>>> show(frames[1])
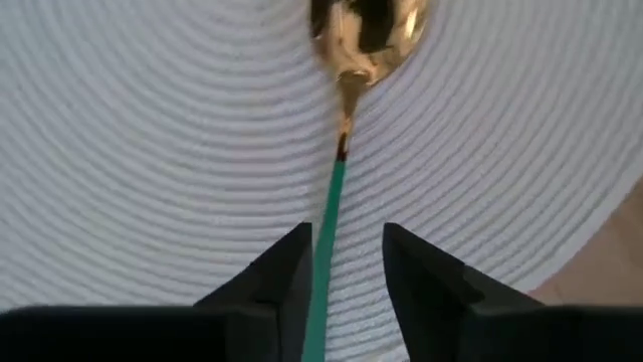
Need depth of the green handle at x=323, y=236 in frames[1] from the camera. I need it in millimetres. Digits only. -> 135
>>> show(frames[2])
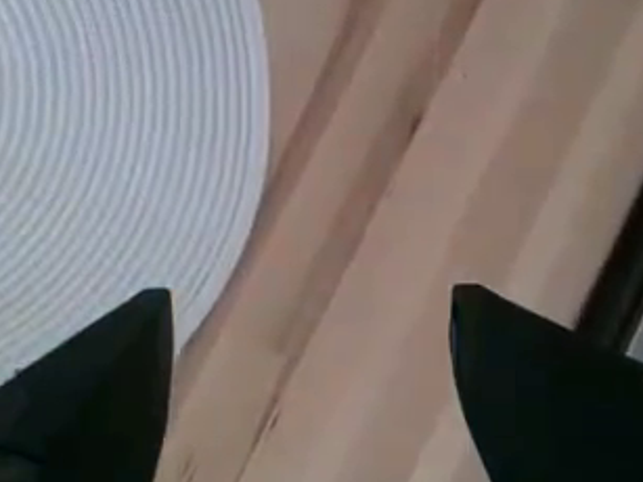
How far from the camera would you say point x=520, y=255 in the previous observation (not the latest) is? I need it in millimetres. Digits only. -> 138
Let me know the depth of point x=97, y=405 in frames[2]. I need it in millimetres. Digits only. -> 68
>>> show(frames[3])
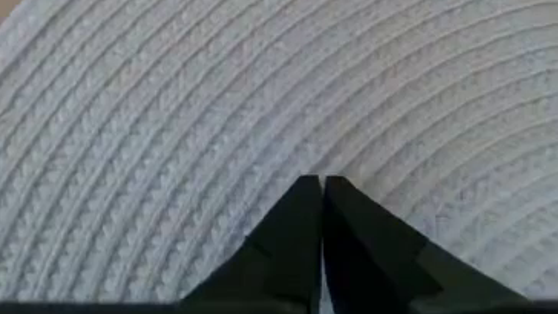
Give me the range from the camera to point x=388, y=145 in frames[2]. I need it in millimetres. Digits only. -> 348
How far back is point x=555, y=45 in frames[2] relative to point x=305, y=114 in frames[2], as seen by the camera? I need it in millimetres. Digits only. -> 49
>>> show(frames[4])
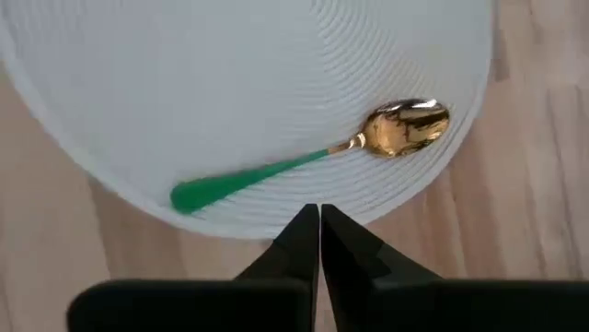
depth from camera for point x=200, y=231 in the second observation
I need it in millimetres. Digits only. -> 313
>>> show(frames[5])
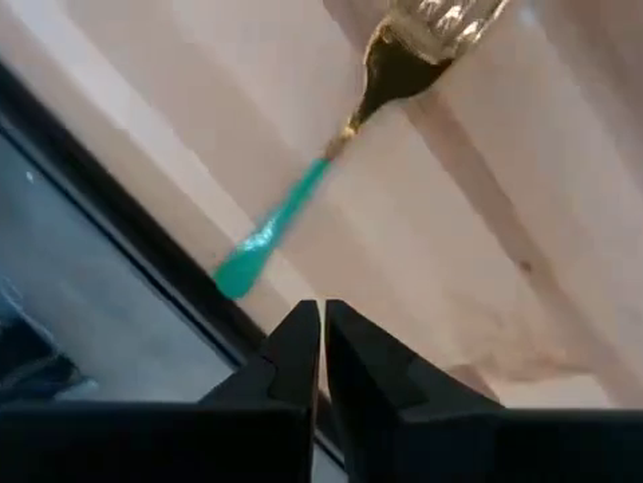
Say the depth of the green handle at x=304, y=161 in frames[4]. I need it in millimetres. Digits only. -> 213
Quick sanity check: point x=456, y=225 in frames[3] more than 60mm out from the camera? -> Yep
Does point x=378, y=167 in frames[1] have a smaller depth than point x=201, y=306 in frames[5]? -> Yep
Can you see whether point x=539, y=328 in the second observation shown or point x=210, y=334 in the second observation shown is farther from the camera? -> point x=210, y=334 in the second observation shown
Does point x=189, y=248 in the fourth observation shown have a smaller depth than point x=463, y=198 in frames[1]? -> Nope
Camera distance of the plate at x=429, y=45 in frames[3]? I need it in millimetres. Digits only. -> 107
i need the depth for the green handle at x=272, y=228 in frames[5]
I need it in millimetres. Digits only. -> 199
